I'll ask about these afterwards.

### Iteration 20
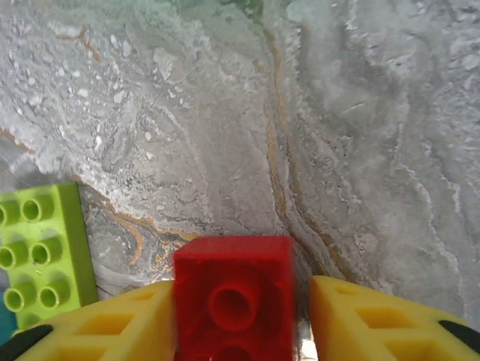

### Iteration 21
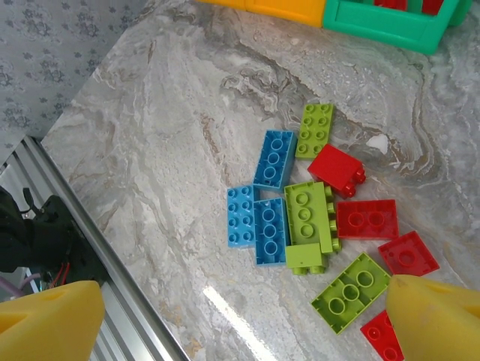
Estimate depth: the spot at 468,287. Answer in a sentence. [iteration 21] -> I'd estimate 8.8 in.
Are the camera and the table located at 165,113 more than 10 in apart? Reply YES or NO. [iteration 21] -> YES
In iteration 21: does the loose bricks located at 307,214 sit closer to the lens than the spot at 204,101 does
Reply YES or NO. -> YES
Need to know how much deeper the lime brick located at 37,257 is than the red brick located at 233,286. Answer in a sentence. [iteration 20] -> Depth difference is 1.1 in.
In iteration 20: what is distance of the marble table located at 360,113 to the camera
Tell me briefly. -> Around 3.4 in.
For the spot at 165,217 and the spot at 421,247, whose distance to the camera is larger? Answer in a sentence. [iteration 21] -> The spot at 165,217 is farther.
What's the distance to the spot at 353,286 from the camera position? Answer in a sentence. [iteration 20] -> Its depth is about 3.2 in.
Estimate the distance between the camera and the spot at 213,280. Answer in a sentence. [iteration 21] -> The camera is 12.5 in from the spot at 213,280.
